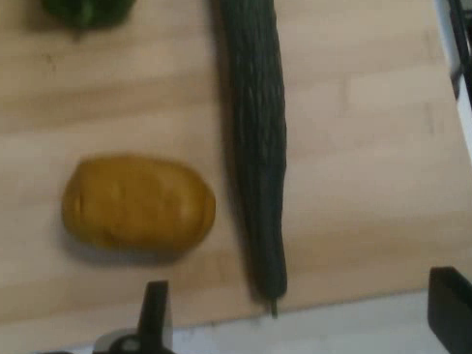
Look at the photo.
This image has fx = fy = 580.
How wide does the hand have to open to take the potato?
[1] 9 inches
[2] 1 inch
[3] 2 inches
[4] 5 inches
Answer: [3]
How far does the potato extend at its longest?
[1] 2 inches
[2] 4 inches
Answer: [2]
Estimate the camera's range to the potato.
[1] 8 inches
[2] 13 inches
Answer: [2]
